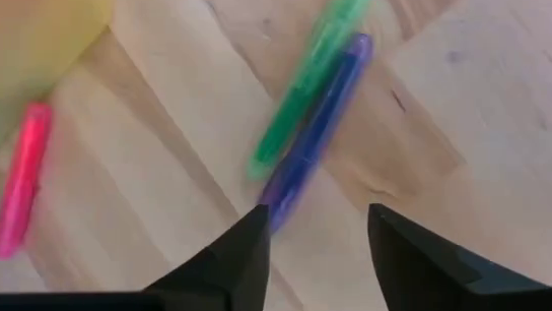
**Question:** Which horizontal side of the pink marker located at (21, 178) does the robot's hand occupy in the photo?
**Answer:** right

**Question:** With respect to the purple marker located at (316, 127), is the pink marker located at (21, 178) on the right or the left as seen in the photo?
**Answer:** left

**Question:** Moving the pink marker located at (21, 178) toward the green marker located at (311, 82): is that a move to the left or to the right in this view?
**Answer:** right

